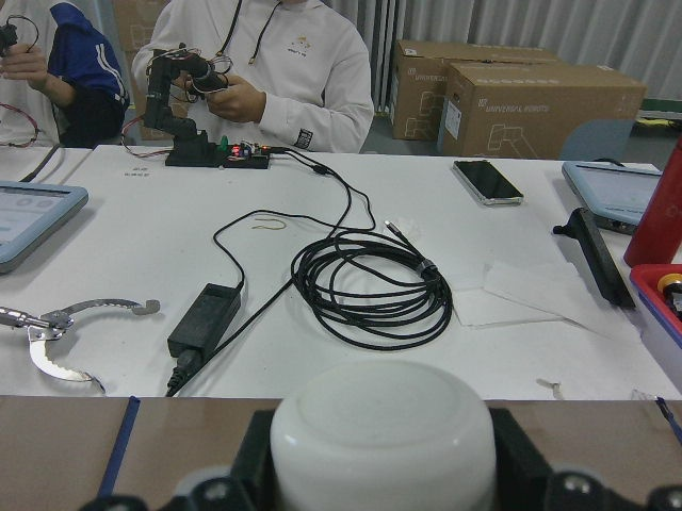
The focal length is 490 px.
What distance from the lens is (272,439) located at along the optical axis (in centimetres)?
12.7

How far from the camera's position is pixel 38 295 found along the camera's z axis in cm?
64.4

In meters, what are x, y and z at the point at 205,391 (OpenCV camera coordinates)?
(-0.155, 0.152, 0.538)

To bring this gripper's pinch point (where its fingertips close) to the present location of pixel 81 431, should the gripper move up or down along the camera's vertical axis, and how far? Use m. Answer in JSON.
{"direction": "down", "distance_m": 0.089}

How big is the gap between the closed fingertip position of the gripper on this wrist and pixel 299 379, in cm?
41.2

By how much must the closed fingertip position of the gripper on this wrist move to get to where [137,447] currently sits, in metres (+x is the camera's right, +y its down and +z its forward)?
(-0.180, 0.098, 0.239)

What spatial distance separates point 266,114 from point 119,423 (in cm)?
88.4

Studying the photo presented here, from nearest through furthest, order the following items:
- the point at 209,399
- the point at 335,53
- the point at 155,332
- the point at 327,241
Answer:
the point at 209,399, the point at 155,332, the point at 327,241, the point at 335,53

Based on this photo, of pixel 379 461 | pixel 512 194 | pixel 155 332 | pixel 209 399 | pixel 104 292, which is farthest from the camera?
pixel 512 194

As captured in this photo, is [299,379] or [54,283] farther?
[54,283]

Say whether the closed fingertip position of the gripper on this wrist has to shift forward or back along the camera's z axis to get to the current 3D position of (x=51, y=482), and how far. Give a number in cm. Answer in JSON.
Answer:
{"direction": "forward", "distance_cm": 21.2}

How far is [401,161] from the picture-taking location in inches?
40.19

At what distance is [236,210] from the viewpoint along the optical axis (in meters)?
0.84

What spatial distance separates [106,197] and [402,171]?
54.5 cm

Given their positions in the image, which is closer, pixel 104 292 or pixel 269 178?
pixel 104 292

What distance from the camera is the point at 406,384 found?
136 mm

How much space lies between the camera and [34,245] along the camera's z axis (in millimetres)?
698

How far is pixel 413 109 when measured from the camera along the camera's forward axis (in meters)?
2.76

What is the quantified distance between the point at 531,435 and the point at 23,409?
17.20 inches

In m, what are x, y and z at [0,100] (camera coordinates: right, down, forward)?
(-0.744, -0.327, 1.051)

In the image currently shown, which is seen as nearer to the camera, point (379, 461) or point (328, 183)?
point (379, 461)

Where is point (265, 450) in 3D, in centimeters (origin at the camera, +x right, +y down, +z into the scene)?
(-2.1, 5.2, 13.0)

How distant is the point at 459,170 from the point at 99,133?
35.35 inches

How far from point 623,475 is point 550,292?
1.091 feet

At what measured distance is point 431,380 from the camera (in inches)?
5.44

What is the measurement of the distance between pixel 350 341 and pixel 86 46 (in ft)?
3.69

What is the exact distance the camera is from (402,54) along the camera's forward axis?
2643mm
